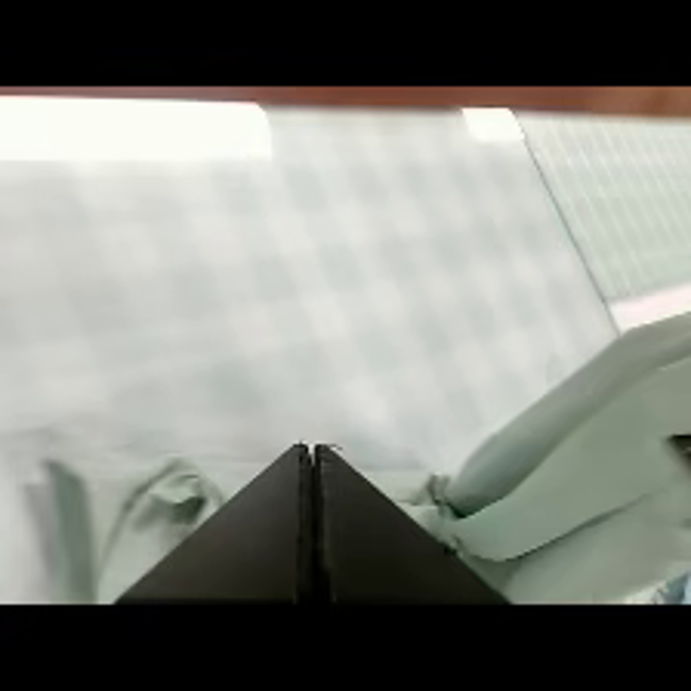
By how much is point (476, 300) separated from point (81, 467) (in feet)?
1.436

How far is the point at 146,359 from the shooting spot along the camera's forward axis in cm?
50.9

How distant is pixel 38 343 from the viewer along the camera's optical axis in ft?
1.536

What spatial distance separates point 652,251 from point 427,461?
57.7cm

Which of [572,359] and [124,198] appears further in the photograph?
[572,359]

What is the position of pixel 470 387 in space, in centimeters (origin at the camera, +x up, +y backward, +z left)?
(-2.8, -69.8, -14.0)

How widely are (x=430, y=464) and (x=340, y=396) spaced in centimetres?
10.3

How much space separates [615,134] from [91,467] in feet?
3.023

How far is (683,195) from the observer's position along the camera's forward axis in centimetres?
113.7

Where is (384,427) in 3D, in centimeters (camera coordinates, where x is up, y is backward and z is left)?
(-5.8, -61.6, -5.2)

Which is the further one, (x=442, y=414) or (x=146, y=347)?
(x=442, y=414)

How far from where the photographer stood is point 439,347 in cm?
69.1

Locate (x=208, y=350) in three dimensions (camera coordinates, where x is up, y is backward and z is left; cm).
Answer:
(0.5, -54.1, 8.3)

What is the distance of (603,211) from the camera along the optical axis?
970 mm

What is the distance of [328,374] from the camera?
600 millimetres

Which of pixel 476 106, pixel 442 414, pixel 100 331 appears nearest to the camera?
pixel 100 331

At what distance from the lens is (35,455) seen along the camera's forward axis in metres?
0.444

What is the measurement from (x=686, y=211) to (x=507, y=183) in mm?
431

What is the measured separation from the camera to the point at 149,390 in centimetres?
50.3

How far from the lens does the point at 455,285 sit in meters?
0.736

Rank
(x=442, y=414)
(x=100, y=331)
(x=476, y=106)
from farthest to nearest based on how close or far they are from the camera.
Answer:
(x=476, y=106) → (x=442, y=414) → (x=100, y=331)

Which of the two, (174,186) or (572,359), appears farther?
(572,359)

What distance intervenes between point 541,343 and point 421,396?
0.204m
